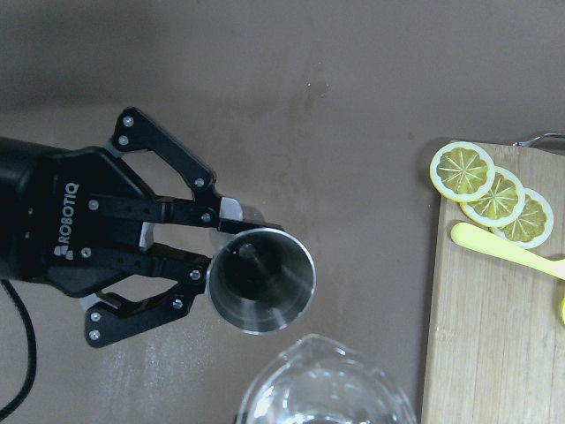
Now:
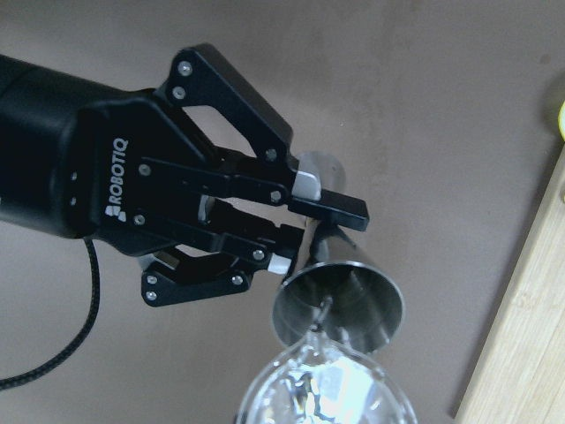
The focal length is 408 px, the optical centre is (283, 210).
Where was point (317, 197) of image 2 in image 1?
[240, 217]
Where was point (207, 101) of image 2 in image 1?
[145, 145]
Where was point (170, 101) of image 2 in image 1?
[117, 148]
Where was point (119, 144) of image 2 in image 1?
[71, 188]
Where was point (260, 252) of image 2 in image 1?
[197, 272]
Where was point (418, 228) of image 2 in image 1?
[343, 284]
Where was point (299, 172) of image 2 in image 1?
[224, 198]
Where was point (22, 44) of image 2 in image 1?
out of view
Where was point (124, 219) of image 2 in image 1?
[71, 257]
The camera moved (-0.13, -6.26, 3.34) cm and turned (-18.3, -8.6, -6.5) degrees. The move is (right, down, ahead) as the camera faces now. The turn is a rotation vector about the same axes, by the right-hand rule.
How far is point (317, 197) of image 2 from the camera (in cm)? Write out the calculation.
In image 1: (240, 217)
Lens distortion: small
With the camera's turn undone = (240, 217) rotated by (18.3, 8.6, 6.5) degrees = (308, 81)
Shift in y = 81 - 197 = -116 px
Pixels from centre = 81 - 210 = -129 px
Depth = (focal length * move down - pixels from centre * move ahead) / shift = (408 * (-6.26) - (-129) * 3.34) / (-116) = (-2554.08 - (-430.86)) / (-116) = -2123.22 / (-116) = 18.3 cm
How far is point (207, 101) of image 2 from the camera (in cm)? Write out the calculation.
In image 1: (145, 145)
Lens distortion: small
With the camera's turn undone = (145, 145) rotated by (18.3, 8.6, 6.5) degrees = (216, -9)
Shift in y = -9 - 101 = -110 px
Pixels from centre = -9 - 210 = -219 px
Depth = (focal length * move down - pixels from centre * move ahead) / shift = (408 * (-6.26) - (-219) * 3.34) / (-110) = (-2554.08 - (-731.46)) / (-110) = -1822.62 / (-110) = 16.6 cm
